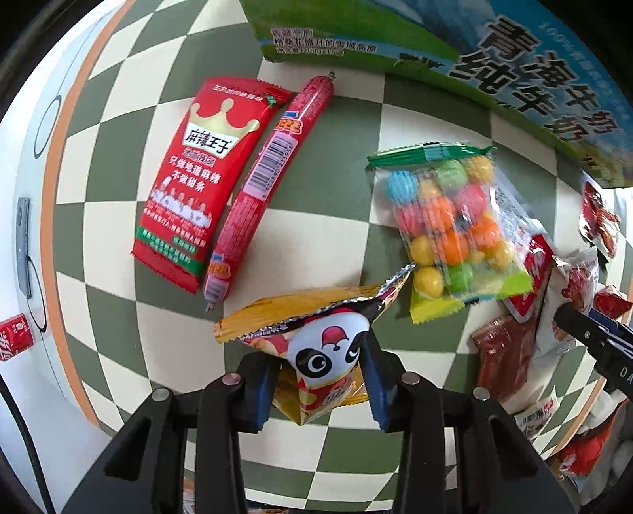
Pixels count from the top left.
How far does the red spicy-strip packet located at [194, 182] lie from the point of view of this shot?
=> Roughly 12.3 cm.
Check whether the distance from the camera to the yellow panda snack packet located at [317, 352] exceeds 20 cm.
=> nope
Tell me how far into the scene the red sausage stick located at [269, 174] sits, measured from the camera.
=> The camera is 11.6 cm from the red sausage stick located at [269, 174].
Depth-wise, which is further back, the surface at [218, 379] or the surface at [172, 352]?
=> It's the surface at [172, 352].
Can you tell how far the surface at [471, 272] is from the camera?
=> That's 11.2 cm.
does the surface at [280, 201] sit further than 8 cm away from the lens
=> yep
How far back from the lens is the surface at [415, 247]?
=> I'd estimate 11.9 cm.
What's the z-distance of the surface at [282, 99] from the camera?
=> 11.8 cm.
